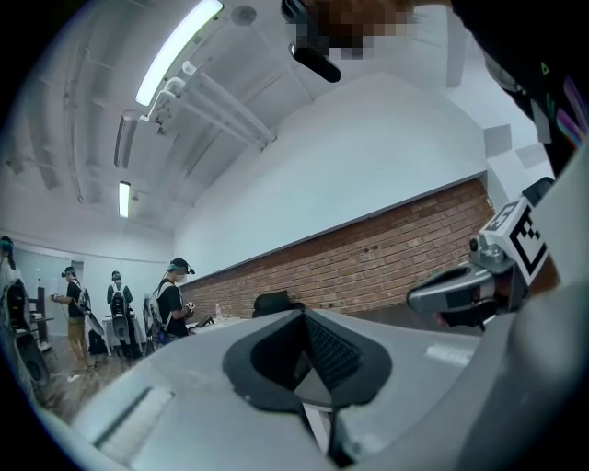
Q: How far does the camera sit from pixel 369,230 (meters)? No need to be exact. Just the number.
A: 0.97
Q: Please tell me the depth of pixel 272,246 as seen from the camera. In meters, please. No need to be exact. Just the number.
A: 1.26
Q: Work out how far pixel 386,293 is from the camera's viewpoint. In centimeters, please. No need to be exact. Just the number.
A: 84
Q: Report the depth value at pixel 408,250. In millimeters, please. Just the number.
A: 807
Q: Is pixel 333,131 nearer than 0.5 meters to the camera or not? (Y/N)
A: N
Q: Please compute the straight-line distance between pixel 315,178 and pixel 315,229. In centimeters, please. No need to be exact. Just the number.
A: 45
